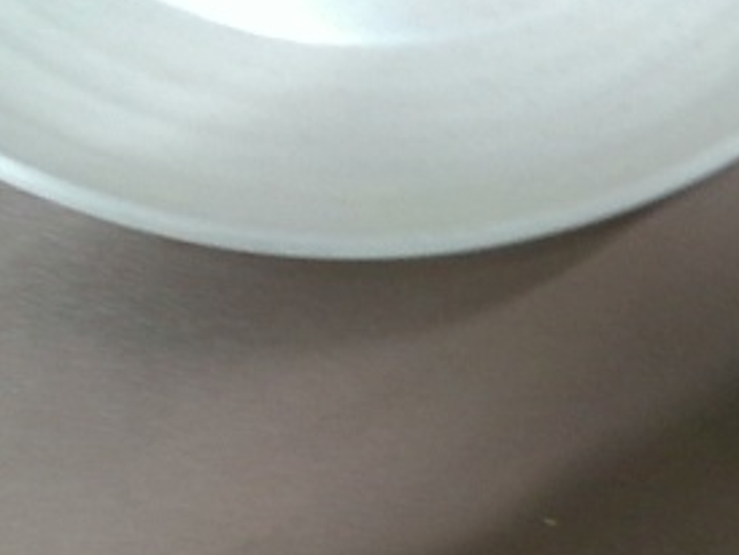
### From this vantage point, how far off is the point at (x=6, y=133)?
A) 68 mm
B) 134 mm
B)

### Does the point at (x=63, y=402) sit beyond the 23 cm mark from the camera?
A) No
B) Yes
A)

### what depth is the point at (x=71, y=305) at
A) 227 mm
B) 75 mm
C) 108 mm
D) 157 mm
D)

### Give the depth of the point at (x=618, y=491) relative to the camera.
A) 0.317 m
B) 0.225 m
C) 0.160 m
C)

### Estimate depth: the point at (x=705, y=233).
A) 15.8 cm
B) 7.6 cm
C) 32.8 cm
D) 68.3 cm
A)

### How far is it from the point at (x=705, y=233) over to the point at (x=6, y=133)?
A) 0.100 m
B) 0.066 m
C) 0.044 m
A)

